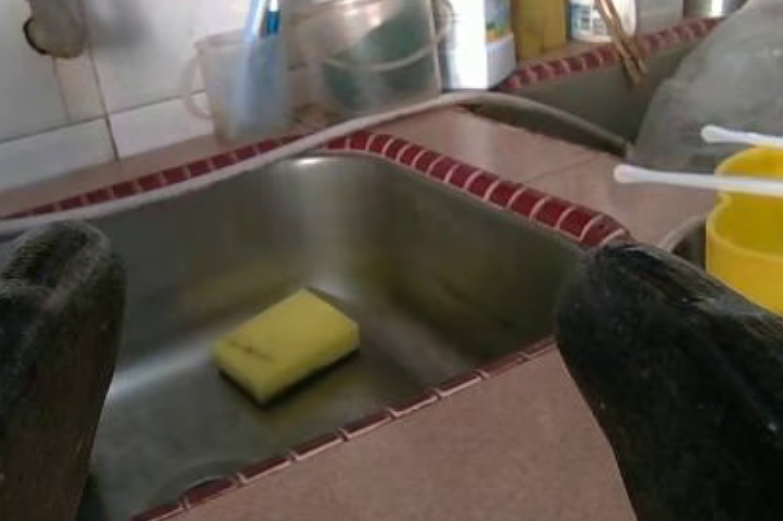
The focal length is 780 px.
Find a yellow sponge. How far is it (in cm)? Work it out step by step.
Location: (297, 337)
Edges: (230, 378), (339, 313)
Apparent span = √((339 - 230)² + (378 - 313)²) = 127 px
True span ≈ 9.6 cm
Depth = focal length × true span / apparent span = 780 × 9.6 / 127 = 59.0 cm
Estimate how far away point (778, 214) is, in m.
0.261
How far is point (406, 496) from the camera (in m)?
0.238
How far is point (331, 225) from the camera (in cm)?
60.2
